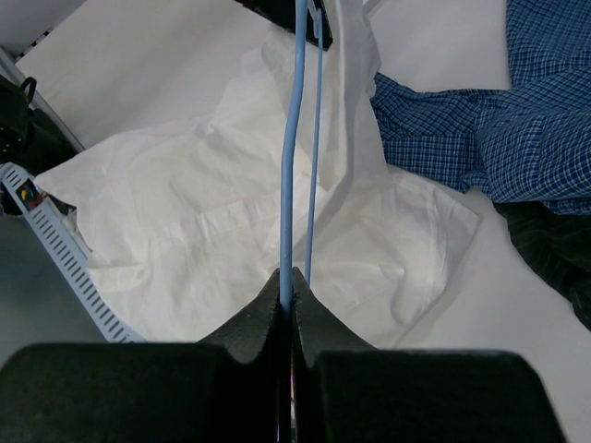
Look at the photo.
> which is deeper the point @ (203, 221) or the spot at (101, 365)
point @ (203, 221)
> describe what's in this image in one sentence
A wrist or gripper camera view looks past black gripper parts and a light blue cord at crumpled white fabric on a pale surface, with a dark blue patterned cloth at the upper right.
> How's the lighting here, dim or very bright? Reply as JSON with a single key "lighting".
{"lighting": "dim"}
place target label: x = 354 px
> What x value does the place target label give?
The label gives x = 354 px.
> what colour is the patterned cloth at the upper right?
It's dark blue.
